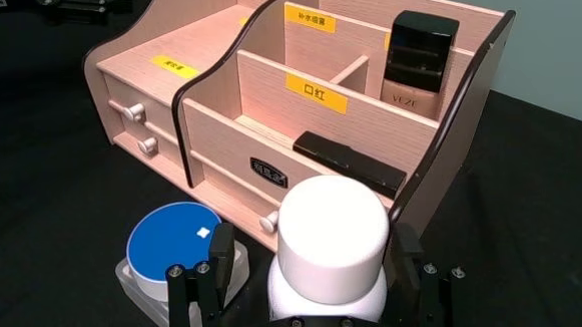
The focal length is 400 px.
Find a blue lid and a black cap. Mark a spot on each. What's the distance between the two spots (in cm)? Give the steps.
Blue lid: at (173, 235), depth ≈ 22.4 cm
Black cap: at (423, 37), depth ≈ 23.4 cm
Gap across the image ≈ 18.5 cm
Depth gap = 23.4 − 22.4 = 1.0 cm
Total distance = √(gap across the image² + depth gap²) = √(18.5² + 1.0²) = 18.5 cm
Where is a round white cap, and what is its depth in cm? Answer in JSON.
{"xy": [287, 303], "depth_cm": 13.6}
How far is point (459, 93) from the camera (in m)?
0.22
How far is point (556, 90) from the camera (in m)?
0.42
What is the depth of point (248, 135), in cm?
24.1
